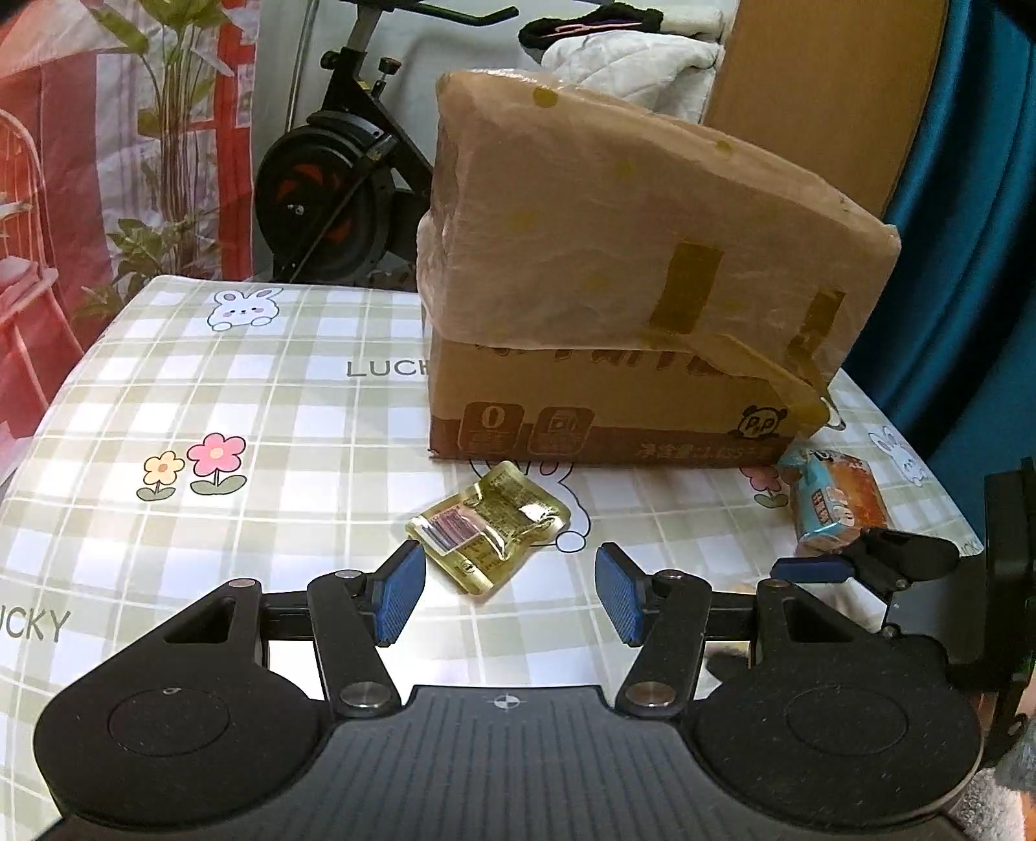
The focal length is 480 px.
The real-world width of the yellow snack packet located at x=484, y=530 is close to 5.2cm.
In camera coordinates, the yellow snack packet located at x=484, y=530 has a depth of 24.9cm.
